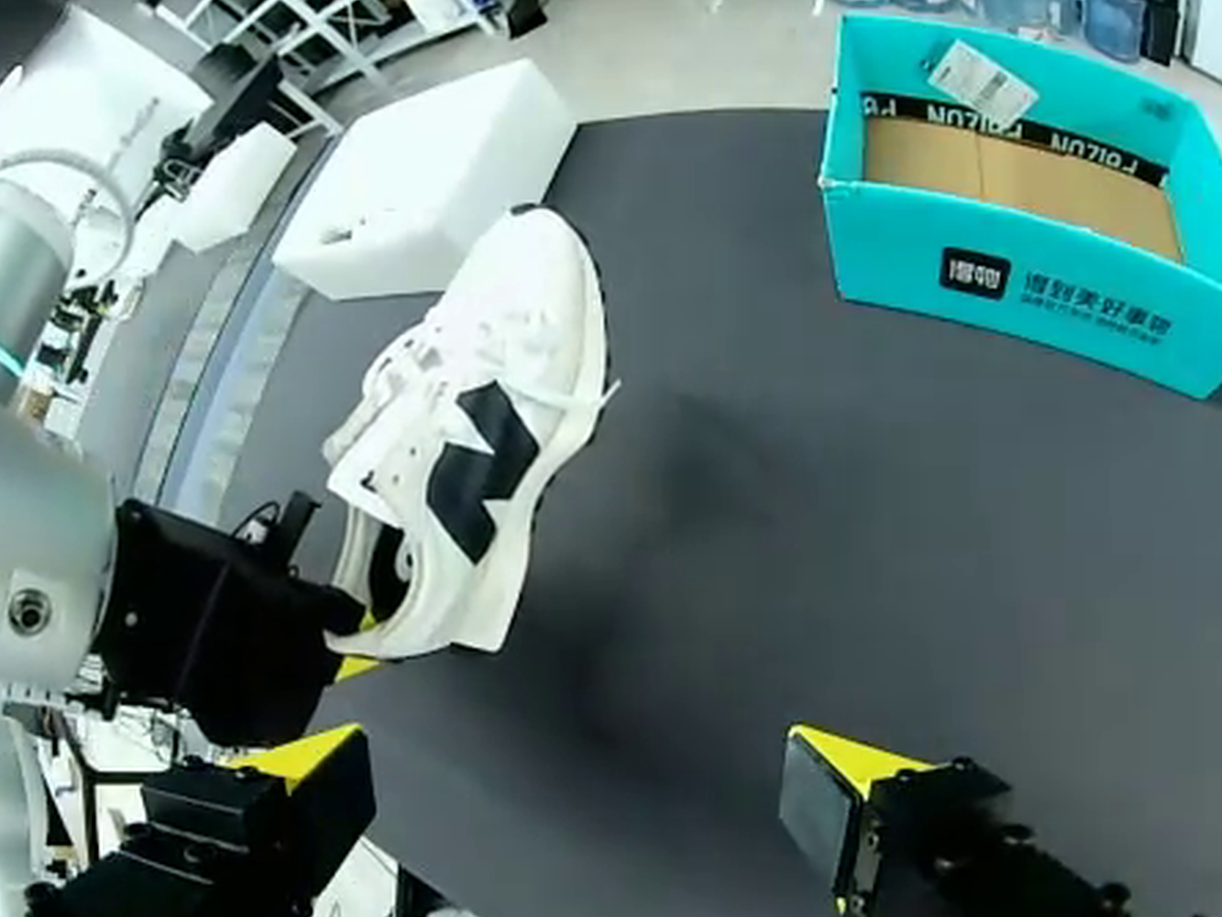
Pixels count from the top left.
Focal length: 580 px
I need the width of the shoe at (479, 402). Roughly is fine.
12 centimeters wide.
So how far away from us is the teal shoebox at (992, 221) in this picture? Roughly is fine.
Roughly 28 centimeters.
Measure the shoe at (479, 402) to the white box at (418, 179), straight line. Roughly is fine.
Estimated: 48 centimeters.
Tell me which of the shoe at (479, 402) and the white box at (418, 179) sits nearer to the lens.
The shoe, it seems.
